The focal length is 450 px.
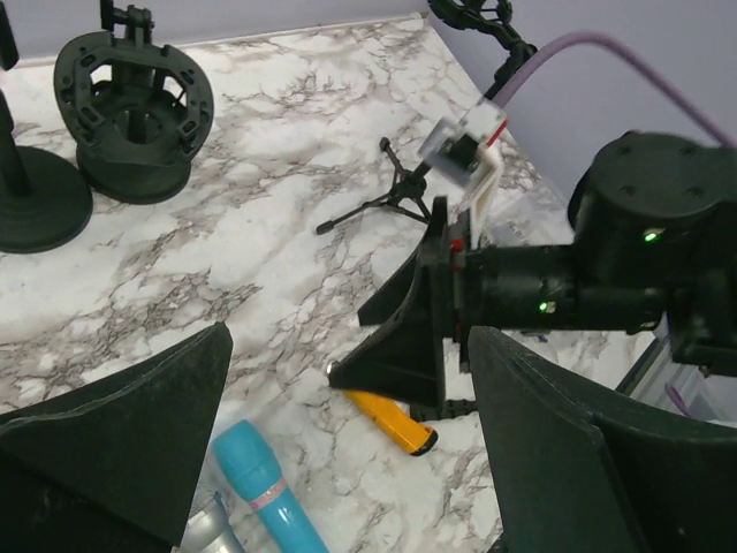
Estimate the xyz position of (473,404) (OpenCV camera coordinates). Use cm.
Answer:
(12.2, 14.7, 53.8)

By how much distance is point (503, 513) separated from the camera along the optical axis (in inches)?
4.58

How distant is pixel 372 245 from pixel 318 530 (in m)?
0.325

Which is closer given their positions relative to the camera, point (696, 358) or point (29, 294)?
point (696, 358)

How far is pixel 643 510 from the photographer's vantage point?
2.42 inches

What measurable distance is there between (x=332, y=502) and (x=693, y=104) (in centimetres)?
70.6

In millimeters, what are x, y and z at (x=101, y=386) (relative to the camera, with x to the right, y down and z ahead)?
(-56, 22, 93)

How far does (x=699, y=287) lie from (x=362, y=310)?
0.230m

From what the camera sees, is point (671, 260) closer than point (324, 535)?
Yes

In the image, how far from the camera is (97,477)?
0.076m

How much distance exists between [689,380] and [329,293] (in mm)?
649

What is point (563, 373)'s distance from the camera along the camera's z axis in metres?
0.101

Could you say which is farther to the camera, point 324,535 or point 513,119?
point 513,119

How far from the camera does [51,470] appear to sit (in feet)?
0.211

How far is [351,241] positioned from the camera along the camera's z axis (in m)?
0.568

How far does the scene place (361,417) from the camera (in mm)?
485

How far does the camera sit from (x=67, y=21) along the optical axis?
47.5 cm
